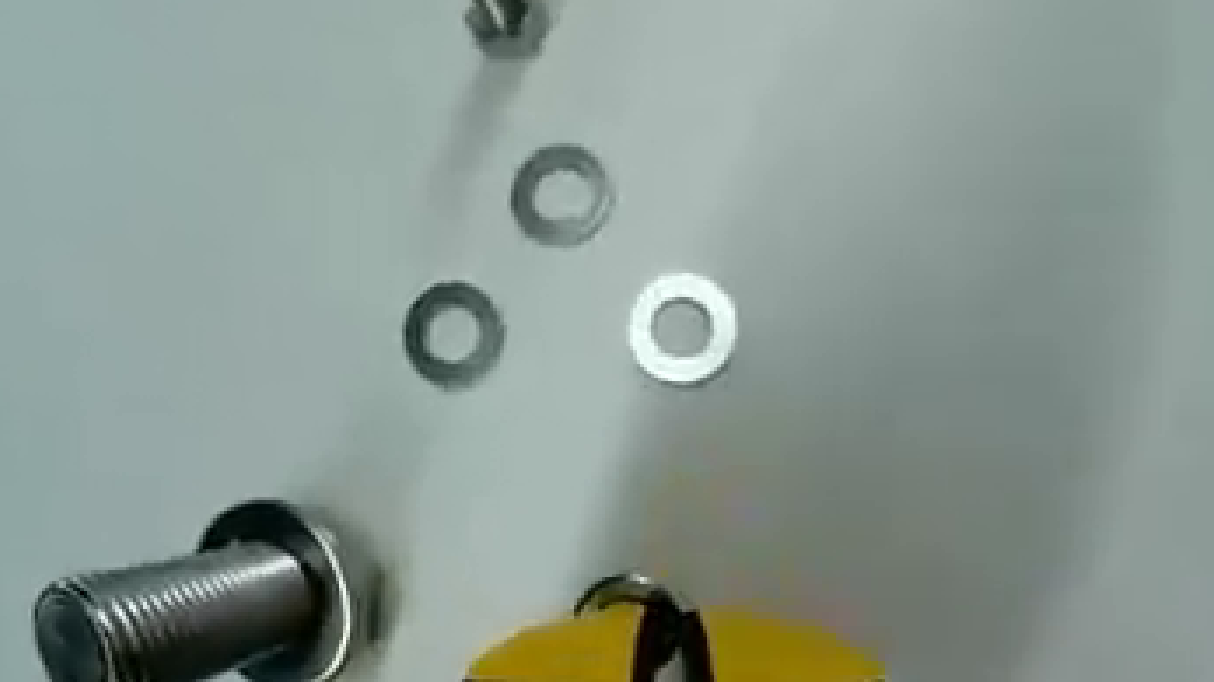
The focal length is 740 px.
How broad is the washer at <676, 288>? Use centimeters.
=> 1.9 cm
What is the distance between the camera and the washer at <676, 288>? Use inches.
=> 5.3 in
